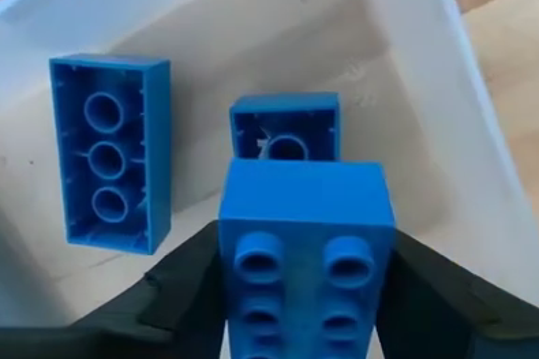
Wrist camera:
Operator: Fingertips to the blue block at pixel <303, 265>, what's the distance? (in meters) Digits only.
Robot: 0.023
